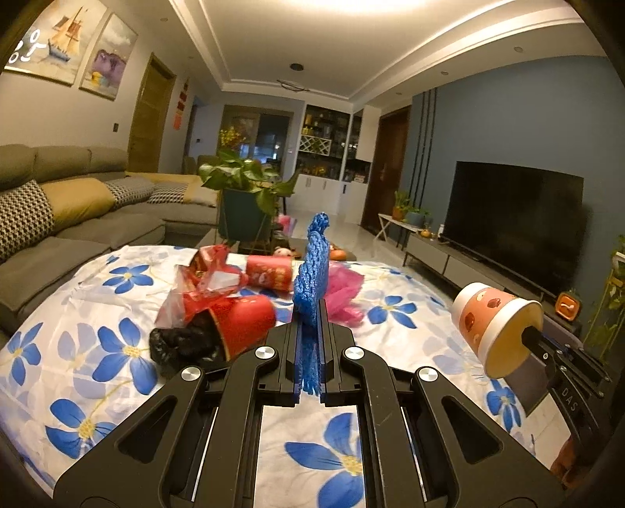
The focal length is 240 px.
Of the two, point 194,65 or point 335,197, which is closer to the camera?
point 194,65

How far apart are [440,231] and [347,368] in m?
2.61

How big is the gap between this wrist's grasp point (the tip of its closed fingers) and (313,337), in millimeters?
32

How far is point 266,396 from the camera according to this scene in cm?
6.3

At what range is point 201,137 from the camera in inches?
167.86

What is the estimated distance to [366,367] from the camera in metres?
0.07

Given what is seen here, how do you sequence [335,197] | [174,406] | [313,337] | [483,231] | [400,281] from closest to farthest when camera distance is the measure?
[174,406] < [313,337] < [400,281] < [483,231] < [335,197]

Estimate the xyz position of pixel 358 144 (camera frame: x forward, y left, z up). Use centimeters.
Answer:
(428.8, -92.2, 205.3)

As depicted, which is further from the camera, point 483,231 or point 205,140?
point 205,140

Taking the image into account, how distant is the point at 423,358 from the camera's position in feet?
0.87

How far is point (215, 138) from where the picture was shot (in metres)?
4.35

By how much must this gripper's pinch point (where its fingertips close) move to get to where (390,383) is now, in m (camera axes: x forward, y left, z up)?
(-0.071, -0.024, -0.004)

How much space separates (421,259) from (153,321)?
7.564 ft

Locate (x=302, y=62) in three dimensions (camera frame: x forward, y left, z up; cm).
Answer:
(292.7, 13.8, 297.7)

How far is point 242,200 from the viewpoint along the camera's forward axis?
0.64 meters

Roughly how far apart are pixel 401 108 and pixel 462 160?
1.94 metres

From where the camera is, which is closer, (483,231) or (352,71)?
(483,231)

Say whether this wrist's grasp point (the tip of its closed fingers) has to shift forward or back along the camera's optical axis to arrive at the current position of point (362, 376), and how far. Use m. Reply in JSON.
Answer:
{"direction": "back", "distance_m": 0.065}

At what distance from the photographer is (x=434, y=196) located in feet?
8.42

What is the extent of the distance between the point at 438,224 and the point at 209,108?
4.82 m

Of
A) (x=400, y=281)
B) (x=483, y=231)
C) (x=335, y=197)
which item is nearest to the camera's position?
(x=400, y=281)

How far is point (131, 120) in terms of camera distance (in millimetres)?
1807

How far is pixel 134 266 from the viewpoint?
0.34 m

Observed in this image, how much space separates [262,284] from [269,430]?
259 mm

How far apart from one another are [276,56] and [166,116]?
192.1 centimetres

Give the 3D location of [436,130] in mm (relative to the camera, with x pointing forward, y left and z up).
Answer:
(2480, -1617, 1537)

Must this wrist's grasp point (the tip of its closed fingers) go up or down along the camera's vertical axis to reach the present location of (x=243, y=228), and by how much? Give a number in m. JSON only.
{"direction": "up", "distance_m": 0.098}
